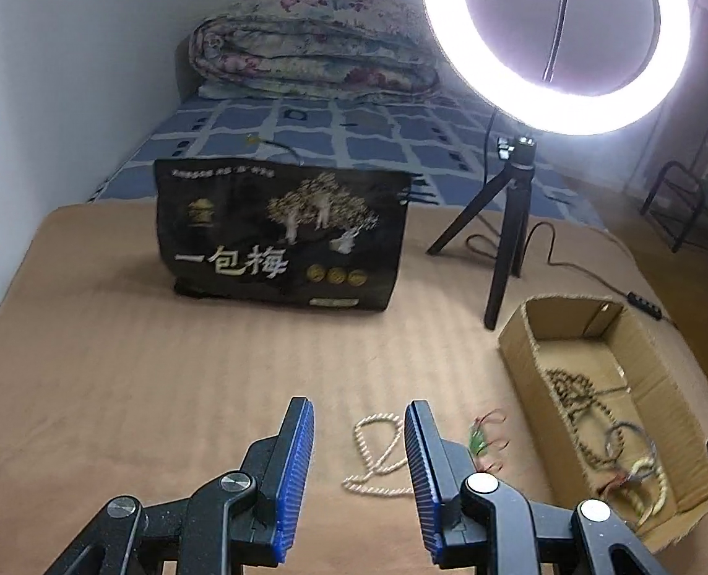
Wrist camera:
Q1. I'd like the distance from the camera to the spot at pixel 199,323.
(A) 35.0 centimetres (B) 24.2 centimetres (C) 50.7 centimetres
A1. (A) 35.0 centimetres

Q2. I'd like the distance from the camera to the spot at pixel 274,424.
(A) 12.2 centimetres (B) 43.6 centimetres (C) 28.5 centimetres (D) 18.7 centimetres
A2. (C) 28.5 centimetres

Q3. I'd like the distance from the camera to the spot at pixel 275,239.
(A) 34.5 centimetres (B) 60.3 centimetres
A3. (A) 34.5 centimetres

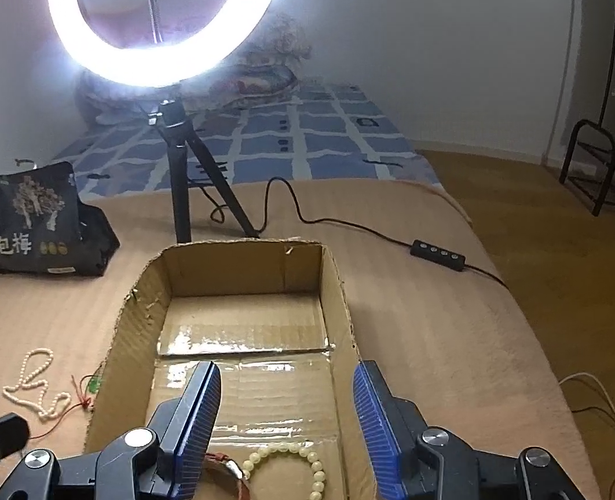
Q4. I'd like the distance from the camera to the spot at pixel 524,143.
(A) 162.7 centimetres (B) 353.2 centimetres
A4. (A) 162.7 centimetres

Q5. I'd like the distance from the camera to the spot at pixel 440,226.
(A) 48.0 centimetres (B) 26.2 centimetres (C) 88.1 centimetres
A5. (A) 48.0 centimetres

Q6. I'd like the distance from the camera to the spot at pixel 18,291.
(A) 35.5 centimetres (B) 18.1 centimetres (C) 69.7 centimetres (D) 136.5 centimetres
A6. (A) 35.5 centimetres

